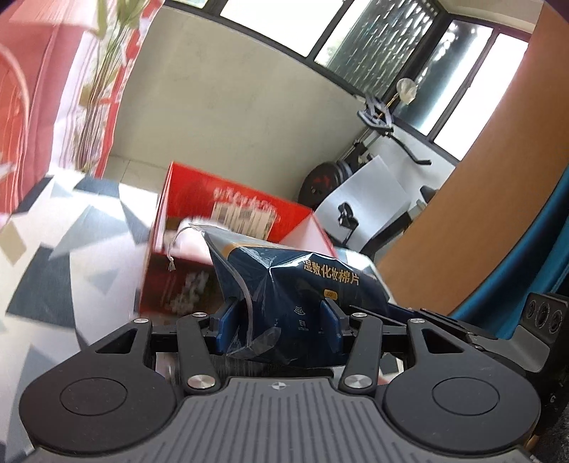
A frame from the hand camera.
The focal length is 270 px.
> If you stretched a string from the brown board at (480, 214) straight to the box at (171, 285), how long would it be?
0.75 m.
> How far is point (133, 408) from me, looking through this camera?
0.04 m.
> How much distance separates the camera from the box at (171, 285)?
0.30 m.
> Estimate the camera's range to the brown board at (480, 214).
0.58 m.
